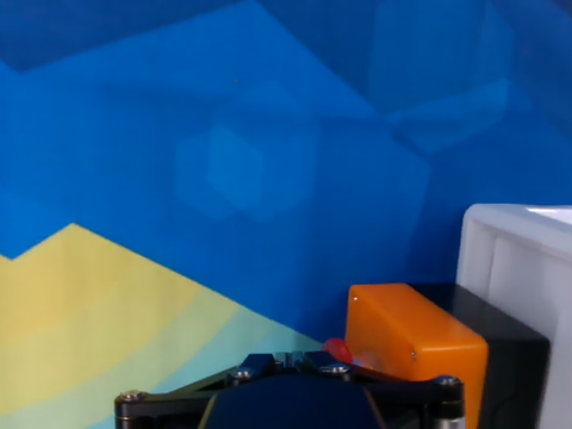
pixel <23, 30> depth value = 9 in
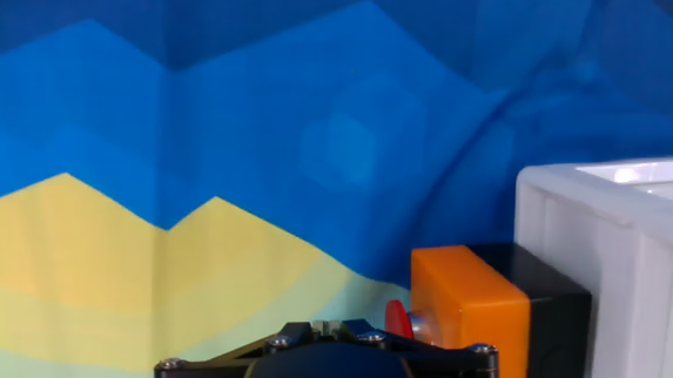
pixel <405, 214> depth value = 12 in
